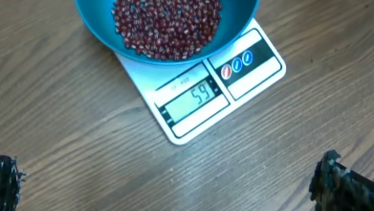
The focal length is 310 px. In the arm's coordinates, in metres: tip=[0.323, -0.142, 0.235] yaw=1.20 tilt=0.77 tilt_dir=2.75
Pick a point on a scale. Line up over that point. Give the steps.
Scale: at (251, 86)
Going straight down, the gripper lands at: (163, 168)
Offset right in the image ≈ 0.095 m
Offset up in the image ≈ 0.085 m
Image right, in the arm's axes = (cos(yaw), sin(yaw)) = (cos(1.20), sin(1.20)) = (0.362, 0.932)
Image up, in the arm's axes = (-sin(yaw), cos(yaw)) = (-0.932, 0.362)
Move = offset right × image right + offset up × image up = 0.095 × (0.362, 0.932) + 0.085 × (-0.932, 0.362) = (-0.045, 0.119) m
Goal = tip + move = (0.323, -0.142) + (-0.045, 0.119) = (0.278, -0.023) m
Length of the move = √((-0.045)² + 0.119²) = 0.127 m
Lined up already (within 0.02 m)? 0.127 ≥ 0.02, so no
